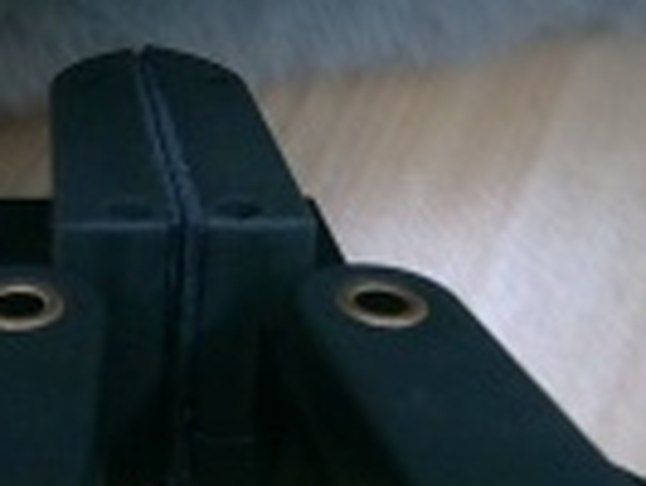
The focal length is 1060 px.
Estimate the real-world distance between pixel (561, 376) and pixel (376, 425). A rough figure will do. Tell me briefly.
Best guess: 66 mm.
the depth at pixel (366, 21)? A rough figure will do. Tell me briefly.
118 mm or so.
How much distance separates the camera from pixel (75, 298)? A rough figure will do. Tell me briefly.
That's 75 mm.
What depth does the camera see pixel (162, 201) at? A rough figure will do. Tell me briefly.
The depth is 85 mm.
